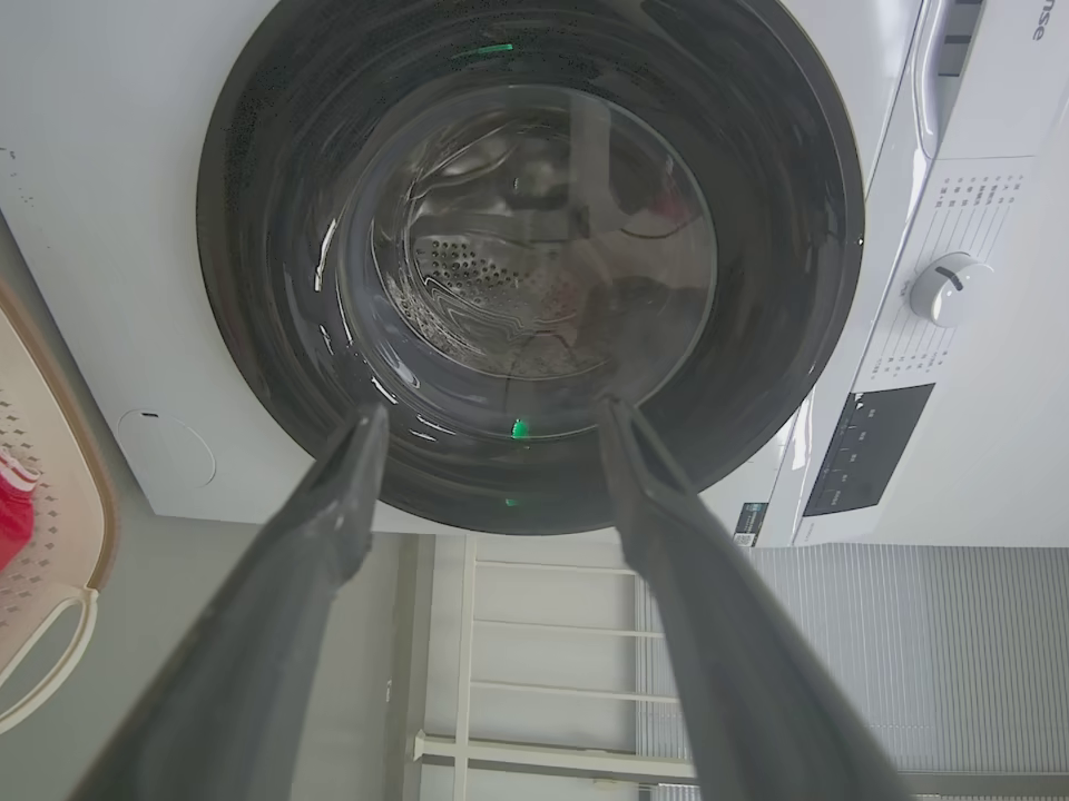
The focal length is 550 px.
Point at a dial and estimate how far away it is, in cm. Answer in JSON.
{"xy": [948, 290], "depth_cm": 41.7}
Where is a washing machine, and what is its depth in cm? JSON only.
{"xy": [468, 213], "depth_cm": 47.4}
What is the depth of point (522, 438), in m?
0.531
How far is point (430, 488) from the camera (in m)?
0.534
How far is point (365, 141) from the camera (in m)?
0.405
